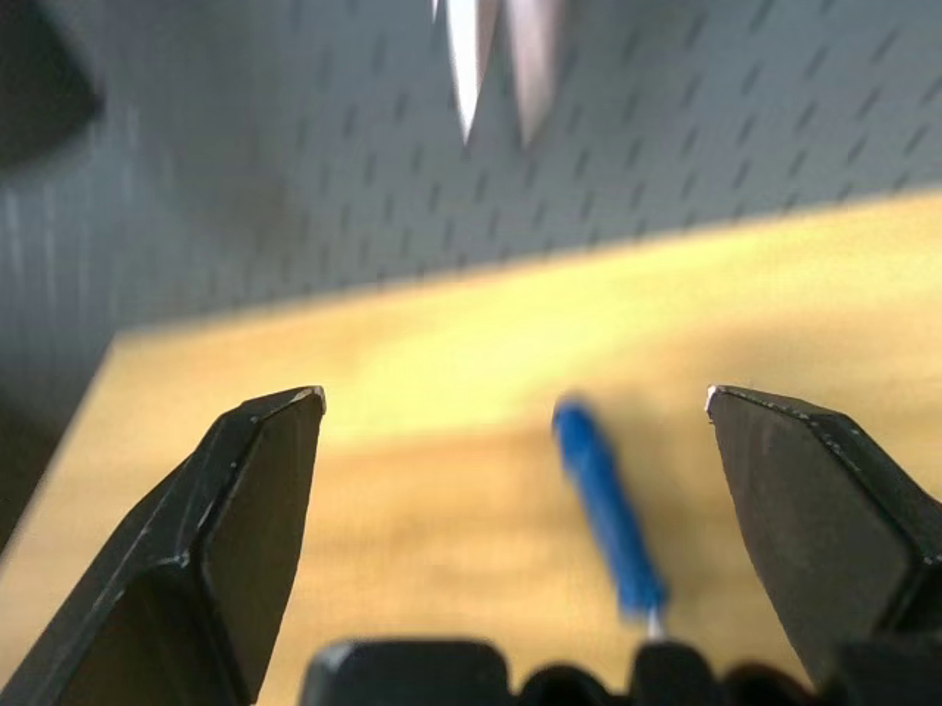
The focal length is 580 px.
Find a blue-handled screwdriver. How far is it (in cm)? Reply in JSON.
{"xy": [590, 464], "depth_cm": 22.7}
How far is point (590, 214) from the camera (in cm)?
29.9
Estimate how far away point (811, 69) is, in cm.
23.3
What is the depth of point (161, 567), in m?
0.060
